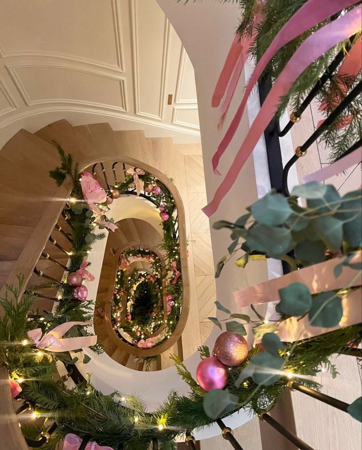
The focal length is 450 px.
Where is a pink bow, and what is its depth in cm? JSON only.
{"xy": [59, 343], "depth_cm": 142.1}
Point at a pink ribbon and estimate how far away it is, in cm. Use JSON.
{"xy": [226, 71], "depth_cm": 114.3}
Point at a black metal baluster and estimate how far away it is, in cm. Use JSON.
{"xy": [315, 90], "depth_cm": 90.3}
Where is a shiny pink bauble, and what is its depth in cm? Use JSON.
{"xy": [230, 349], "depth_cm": 102.5}
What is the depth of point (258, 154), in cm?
115.1
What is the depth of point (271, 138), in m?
1.14
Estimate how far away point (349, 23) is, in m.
0.74
